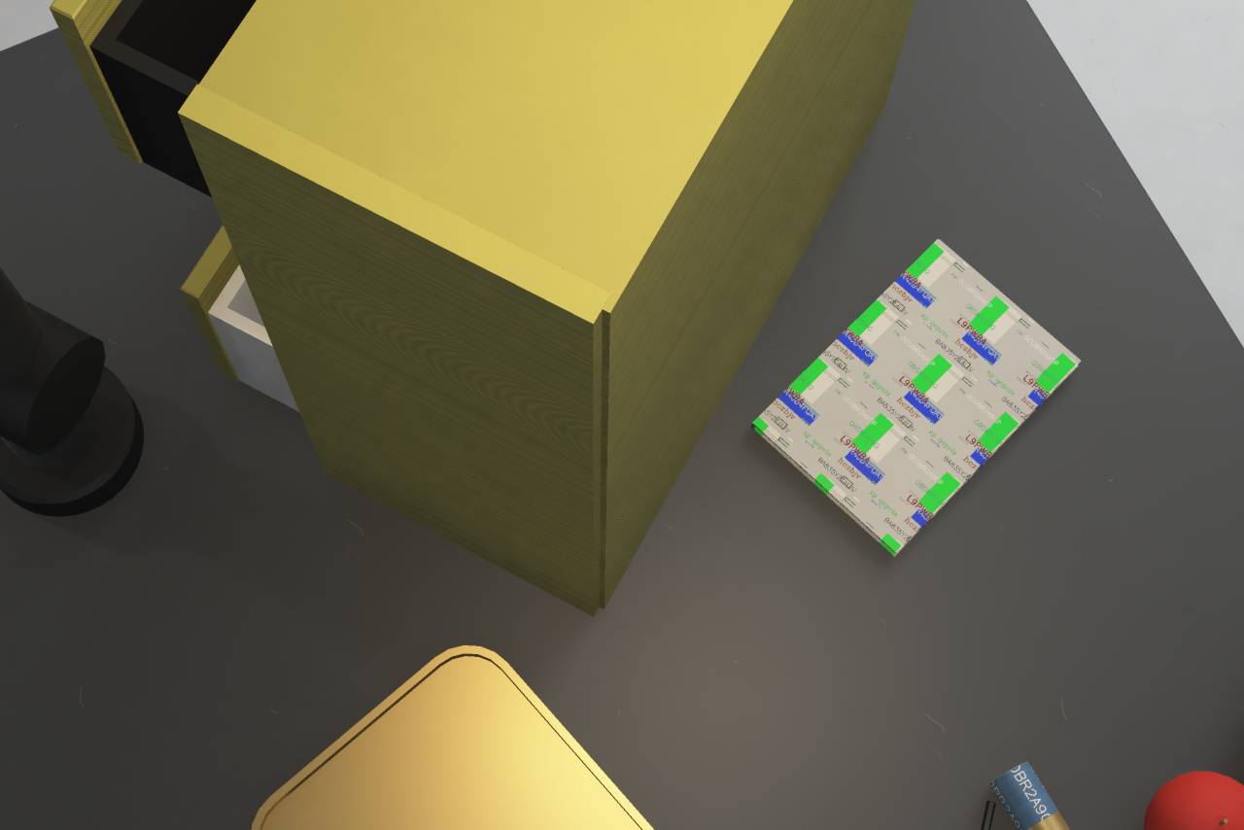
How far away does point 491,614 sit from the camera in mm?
1266

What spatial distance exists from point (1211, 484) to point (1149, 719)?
0.157 meters

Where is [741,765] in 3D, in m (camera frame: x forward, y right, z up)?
(1.238, 0.071, -0.209)

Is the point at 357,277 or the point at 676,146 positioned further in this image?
the point at 357,277

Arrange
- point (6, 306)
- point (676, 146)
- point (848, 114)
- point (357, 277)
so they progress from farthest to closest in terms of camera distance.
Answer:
point (848, 114) > point (6, 306) > point (357, 277) > point (676, 146)

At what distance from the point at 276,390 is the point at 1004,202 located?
1.600 feet

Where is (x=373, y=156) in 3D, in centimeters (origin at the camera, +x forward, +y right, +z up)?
(83.2, -10.0, 10.4)

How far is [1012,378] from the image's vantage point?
131.0 cm

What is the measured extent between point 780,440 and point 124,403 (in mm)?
405

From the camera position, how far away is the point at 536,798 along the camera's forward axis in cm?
122.7

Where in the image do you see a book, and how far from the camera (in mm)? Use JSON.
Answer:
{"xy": [915, 396], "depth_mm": 1306}

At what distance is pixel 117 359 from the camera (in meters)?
1.317

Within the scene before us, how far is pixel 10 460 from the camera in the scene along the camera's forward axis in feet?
4.127

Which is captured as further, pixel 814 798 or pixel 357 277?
pixel 814 798

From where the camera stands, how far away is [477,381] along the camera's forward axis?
0.955 m

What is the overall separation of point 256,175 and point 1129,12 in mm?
1471

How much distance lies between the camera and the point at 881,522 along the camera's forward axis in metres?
1.278

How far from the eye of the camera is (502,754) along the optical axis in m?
1.235
